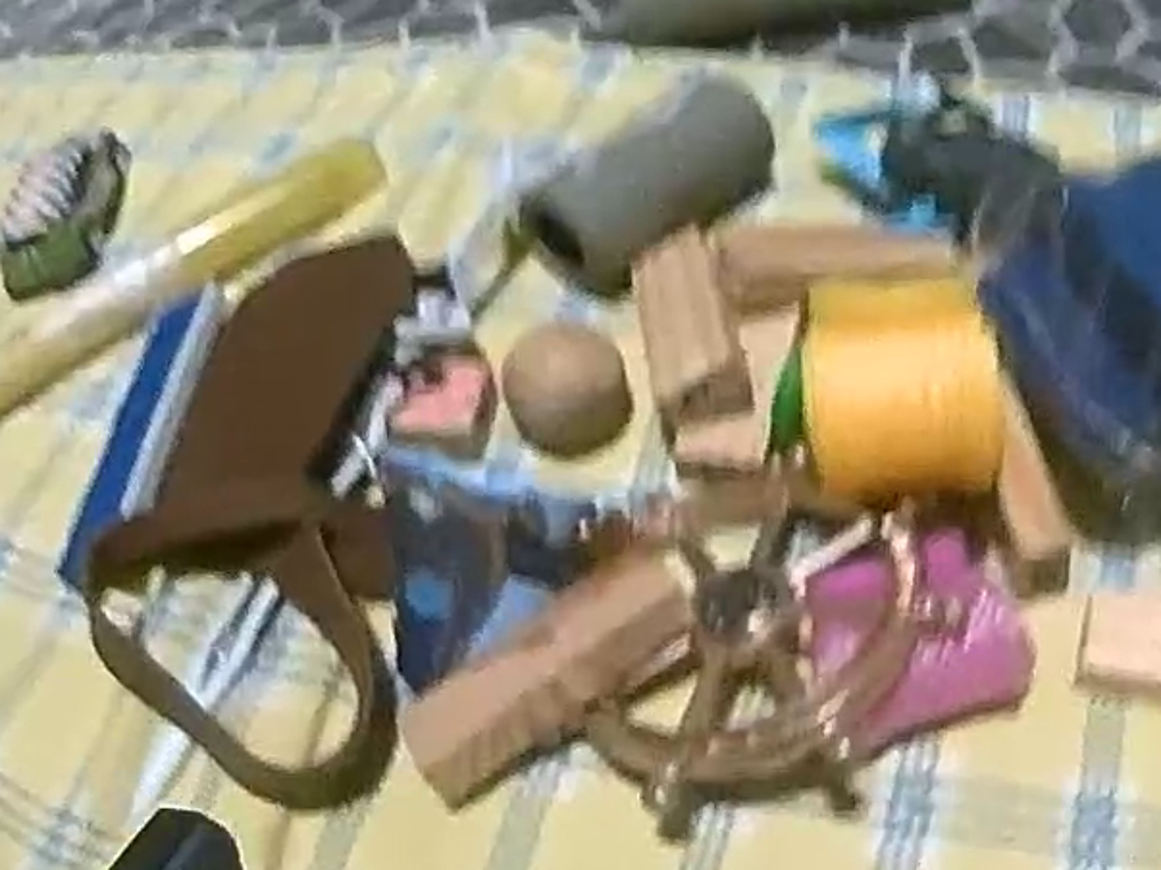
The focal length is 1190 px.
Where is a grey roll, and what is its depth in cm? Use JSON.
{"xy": [690, 158], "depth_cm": 24.8}
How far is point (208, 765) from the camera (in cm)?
18.8
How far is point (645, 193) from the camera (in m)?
0.243
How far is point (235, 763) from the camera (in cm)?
18.4
